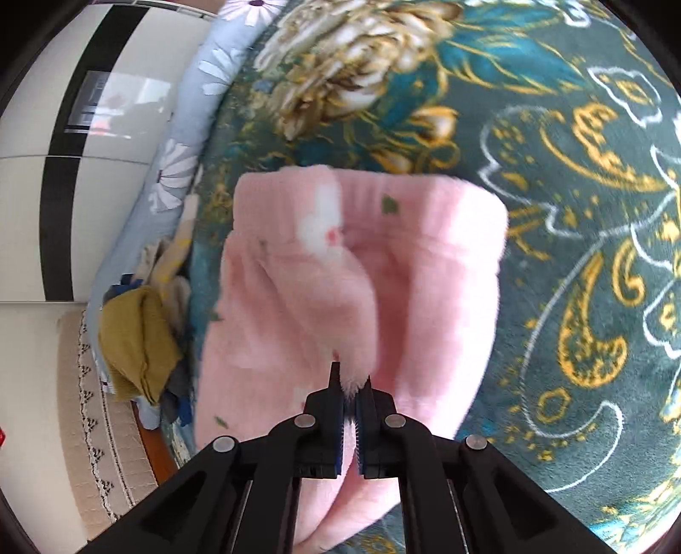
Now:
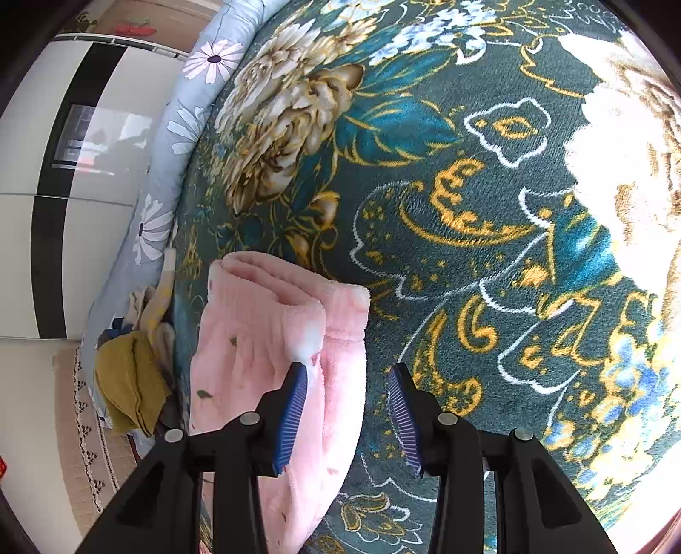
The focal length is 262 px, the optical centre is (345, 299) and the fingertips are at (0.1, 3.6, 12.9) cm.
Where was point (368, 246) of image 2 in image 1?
[504, 167]
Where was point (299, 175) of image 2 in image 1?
[388, 92]
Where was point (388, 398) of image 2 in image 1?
[524, 363]
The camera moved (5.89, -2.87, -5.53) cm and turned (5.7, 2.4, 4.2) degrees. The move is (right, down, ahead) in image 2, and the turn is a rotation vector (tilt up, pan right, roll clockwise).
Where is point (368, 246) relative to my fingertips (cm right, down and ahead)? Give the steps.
Match in image 1: (504, 167)
Lens distortion: too large to triangulate
Depth by eye ≈ 17.0 cm
Right of the camera ≈ 1.5 cm
Down from the camera ≈ -3.6 cm
Offset = (right, down, depth) - fingertips = (1.5, -3.6, 17.0) - (0.1, 3.6, 12.9) = (1.4, -7.2, 4.1) cm
Between the fingers? no
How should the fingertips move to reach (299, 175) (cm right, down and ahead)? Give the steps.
Match in image 1: (388, 92)
Lens distortion: too large to triangulate
Depth by eye ≈ 22.3 cm
Right of the camera ≈ -4.3 cm
Down from the camera ≈ -11.6 cm
Offset = (right, down, depth) - fingertips = (-4.3, -11.6, 22.3) - (0.1, 3.6, 12.9) = (-4.4, -15.2, 9.4) cm
Between the fingers? no
